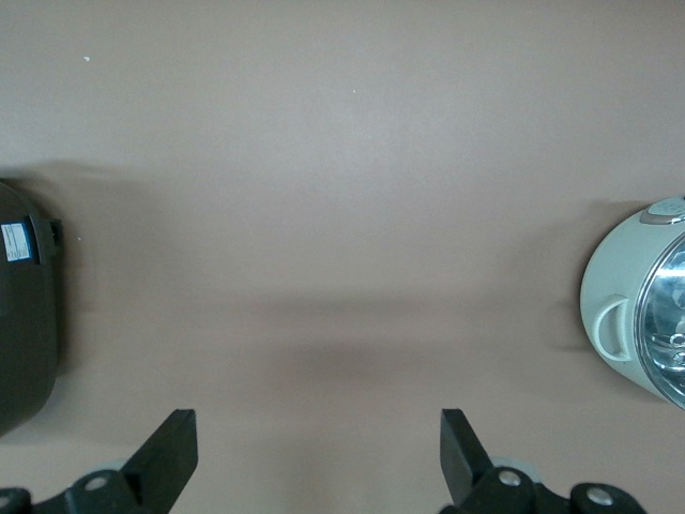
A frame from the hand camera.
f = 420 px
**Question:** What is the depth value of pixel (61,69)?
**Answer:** Roughly 56.4 centimeters from the viewpoint.

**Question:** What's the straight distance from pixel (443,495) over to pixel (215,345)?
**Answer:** About 41.0 centimeters, straight-line.

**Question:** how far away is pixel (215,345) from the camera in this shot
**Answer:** 60.8 centimeters from the camera.

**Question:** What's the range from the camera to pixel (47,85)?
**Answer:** Looks like 56.8 centimeters.

